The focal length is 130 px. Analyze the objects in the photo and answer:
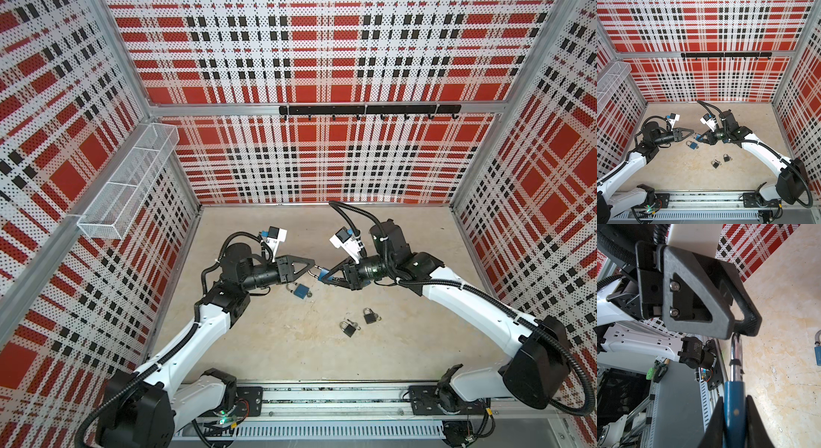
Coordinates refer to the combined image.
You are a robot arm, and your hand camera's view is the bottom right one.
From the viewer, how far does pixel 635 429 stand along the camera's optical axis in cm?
75.9

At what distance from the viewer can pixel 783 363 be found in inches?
12.02

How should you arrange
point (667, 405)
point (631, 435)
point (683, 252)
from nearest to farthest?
point (683, 252) < point (667, 405) < point (631, 435)

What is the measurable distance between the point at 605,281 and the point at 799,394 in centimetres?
45.9

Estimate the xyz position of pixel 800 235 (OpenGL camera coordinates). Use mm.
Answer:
(350, 365, -420)

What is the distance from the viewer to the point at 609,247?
163 mm

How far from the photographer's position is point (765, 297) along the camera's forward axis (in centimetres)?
43.7

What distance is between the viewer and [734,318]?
0.242ft

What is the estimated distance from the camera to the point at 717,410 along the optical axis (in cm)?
8.1

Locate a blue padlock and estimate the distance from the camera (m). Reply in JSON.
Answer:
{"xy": [734, 397], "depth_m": 0.071}

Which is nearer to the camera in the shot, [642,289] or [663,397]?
[642,289]

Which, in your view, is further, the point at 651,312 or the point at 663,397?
the point at 663,397

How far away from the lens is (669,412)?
0.616m

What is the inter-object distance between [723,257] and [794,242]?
0.972ft

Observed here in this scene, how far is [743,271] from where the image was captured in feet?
1.999

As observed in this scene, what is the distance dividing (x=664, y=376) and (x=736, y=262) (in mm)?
707

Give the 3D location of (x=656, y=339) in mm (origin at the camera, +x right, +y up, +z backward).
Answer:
(-153, -11, -421)

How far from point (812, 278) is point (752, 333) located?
0.398 metres
